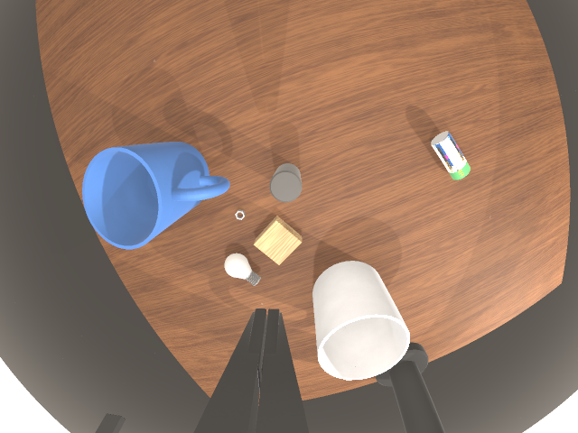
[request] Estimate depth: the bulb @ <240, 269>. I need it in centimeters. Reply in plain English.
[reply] The bulb @ <240, 269> appears at a camera distance of 28.2 centimetres.
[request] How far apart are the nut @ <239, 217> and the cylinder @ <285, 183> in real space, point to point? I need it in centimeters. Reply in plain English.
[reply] Going straight from the nut @ <239, 217> to the cylinder @ <285, 183> covers 9.5 centimetres.
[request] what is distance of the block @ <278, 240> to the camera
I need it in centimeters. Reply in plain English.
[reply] Measured from the camera, the block @ <278, 240> is 27.9 centimetres away.
